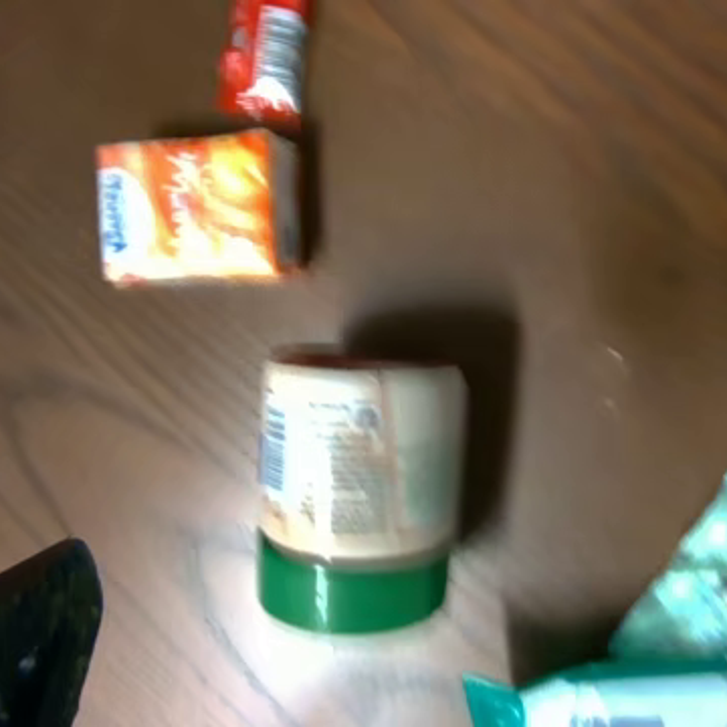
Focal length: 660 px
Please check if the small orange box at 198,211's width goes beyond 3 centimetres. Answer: yes
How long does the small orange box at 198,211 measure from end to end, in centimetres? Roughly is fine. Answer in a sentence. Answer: At its longest, the small orange box at 198,211 measures roughly 8 centimetres.
